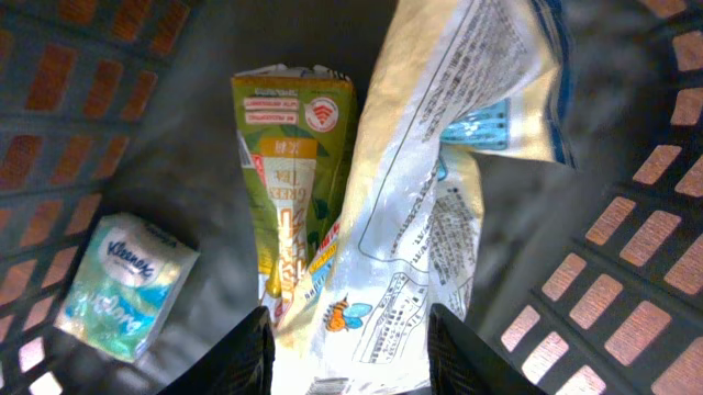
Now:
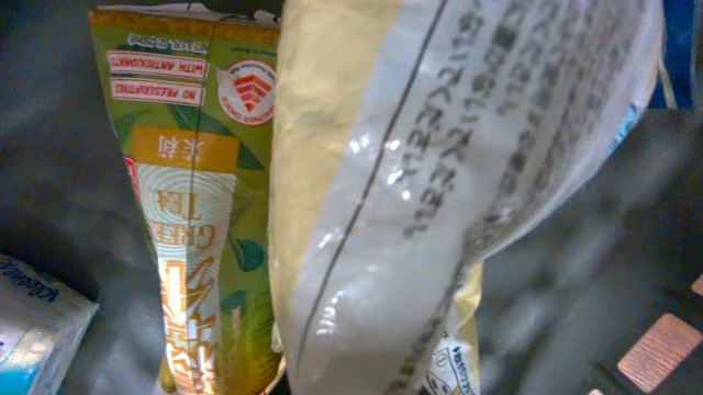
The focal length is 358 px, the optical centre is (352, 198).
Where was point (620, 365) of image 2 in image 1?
[542, 289]
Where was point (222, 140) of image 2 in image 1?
[308, 141]
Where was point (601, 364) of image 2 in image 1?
[532, 290]
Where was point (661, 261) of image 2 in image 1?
[571, 222]
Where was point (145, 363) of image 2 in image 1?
[226, 296]
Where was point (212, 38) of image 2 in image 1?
[299, 87]
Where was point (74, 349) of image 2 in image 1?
[182, 284]
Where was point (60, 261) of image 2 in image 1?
[174, 224]
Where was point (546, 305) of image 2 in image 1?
[500, 254]
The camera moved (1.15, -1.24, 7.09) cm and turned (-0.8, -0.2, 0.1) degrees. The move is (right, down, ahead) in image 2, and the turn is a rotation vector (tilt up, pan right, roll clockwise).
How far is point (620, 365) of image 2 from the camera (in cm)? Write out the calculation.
In image 1: (542, 289)
Lens distortion: small
With the camera's turn undone = (542, 289) rotated by (0.8, 0.2, -0.1) degrees = (543, 284)
Disparity in y = 284 - 365 = -81 px
Pixels from centre = 284 - 198 = 86 px
Depth = (focal length * move down - pixels from centre * move ahead) / disparity = (358 * (-1.24) - 86 * 7.09) / (-81) = (-443.92 - 609.74) / (-81) = -1053.66 / (-81) = 13.0 cm
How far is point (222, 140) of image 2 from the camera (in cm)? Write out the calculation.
In image 1: (308, 141)
Lens distortion: small
With the camera's turn undone = (308, 141) rotated by (0.8, 0.2, -0.1) degrees = (309, 136)
Disparity in x = 309 - 222 = 87 px
Pixels from centre = 309 - 352 = -43 px
Depth = (focal length * move right - pixels from centre * move ahead) / disparity = (358 * 1.15 - (-43) * 7.09) / 87 = (411.7 - (-304.87)) / 87 = 716.57 / 87 = 8.2 cm
